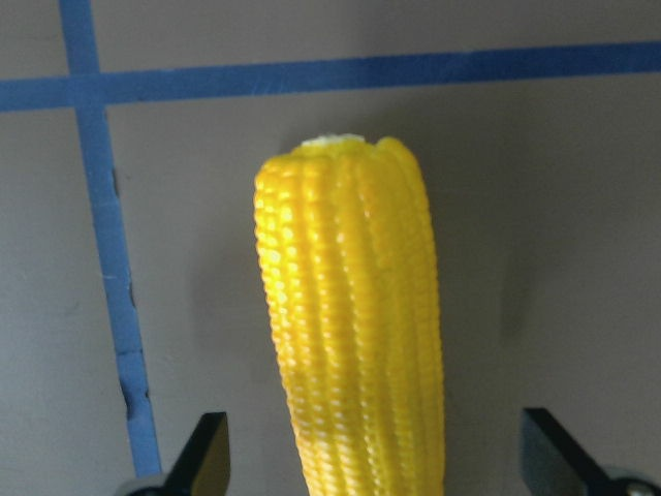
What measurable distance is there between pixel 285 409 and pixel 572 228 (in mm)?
125

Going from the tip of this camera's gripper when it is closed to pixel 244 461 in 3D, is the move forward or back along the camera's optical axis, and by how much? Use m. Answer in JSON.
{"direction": "forward", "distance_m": 0.027}

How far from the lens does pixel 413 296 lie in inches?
5.11

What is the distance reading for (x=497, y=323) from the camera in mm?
177

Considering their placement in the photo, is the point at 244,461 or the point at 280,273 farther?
the point at 244,461

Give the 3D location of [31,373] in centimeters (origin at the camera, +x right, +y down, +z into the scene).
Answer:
(-11.3, 4.7, 17.7)

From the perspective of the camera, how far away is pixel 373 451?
134 millimetres

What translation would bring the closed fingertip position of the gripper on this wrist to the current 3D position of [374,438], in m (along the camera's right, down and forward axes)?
(-0.001, -0.005, -0.027)

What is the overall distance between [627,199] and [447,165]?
6.5cm

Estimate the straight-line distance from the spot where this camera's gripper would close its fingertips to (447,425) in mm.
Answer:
42

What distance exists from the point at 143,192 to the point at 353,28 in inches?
3.47

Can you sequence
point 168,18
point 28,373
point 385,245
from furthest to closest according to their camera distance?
point 28,373
point 168,18
point 385,245

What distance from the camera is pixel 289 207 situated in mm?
122

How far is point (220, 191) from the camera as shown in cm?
16.3

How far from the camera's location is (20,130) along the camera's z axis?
0.156 metres

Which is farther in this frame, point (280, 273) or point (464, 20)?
point (464, 20)

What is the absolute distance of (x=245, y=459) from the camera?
0.614ft

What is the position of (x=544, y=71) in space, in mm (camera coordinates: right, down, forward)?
(69, -57, 156)

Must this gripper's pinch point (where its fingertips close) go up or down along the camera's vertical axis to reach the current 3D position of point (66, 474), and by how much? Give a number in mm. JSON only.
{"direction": "down", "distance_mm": 31}

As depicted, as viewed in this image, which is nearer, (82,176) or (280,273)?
(280,273)

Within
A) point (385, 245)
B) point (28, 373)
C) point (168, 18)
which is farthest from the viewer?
point (28, 373)

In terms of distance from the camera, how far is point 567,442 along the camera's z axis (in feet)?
0.400

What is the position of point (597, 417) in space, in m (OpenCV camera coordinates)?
(0.103, 0.067, 0.187)

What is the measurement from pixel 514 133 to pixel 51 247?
0.164 meters

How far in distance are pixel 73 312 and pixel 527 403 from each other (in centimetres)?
17.3

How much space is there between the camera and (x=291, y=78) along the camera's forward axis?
15.4 centimetres

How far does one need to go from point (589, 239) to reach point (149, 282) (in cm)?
15.7
